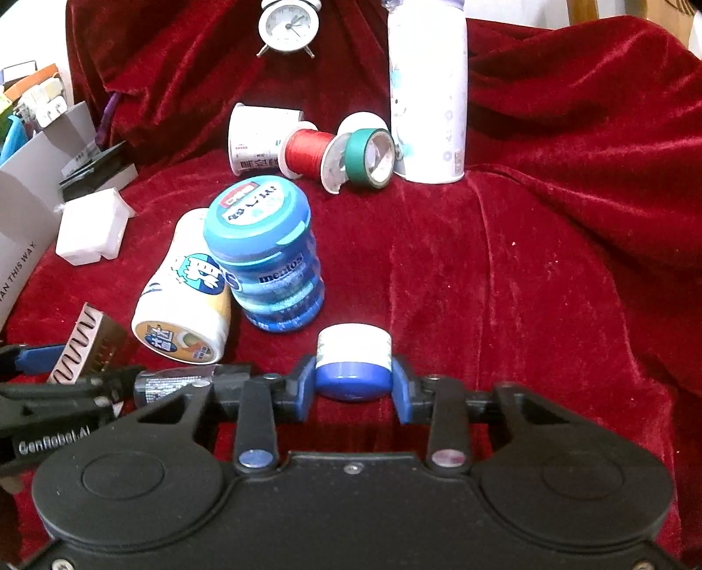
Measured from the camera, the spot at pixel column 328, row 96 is 10 inches away.
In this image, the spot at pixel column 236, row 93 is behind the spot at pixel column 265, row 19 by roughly 2 inches.
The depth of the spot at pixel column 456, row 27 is 7 inches.
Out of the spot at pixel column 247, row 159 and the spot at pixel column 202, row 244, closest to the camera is the spot at pixel column 202, row 244.
